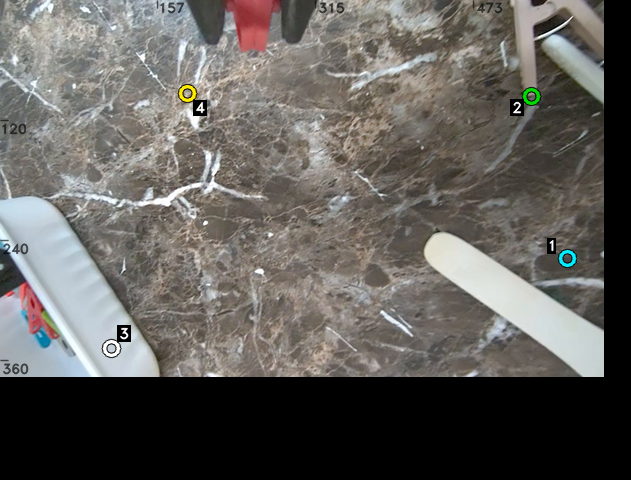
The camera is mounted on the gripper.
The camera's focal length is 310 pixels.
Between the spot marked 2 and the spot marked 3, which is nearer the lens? the spot marked 2
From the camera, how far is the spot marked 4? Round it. about 0.22m
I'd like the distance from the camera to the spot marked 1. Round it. about 0.20m
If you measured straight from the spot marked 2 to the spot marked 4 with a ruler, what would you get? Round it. about 0.21m
